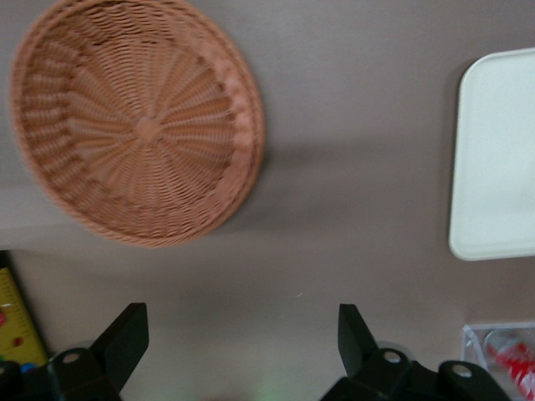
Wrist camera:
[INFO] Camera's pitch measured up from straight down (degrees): 20 deg
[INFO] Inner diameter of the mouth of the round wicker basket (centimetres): 27 centimetres
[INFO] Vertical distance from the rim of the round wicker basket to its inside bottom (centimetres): 4 centimetres
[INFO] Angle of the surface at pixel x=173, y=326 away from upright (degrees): 90 deg
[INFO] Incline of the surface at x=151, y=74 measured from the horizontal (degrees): 1 deg
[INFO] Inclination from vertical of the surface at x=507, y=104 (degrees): 90 deg
